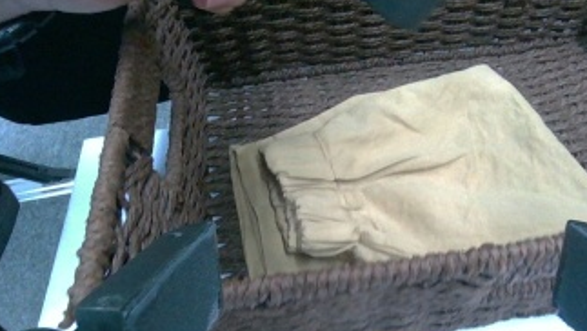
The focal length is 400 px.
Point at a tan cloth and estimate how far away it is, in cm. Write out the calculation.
Location: (429, 168)
Endpoints: (239, 203), (559, 141)
Apparent size = √((559 − 239)² + (203 − 141)²) = 326 px
Real size ≈ 22.8 cm
Depth = focal length × real size ÷ apparent size = 400 × 22.8 ÷ 326 = 28.0 cm
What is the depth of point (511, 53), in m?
0.37
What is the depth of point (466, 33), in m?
0.36
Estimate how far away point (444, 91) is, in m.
0.30
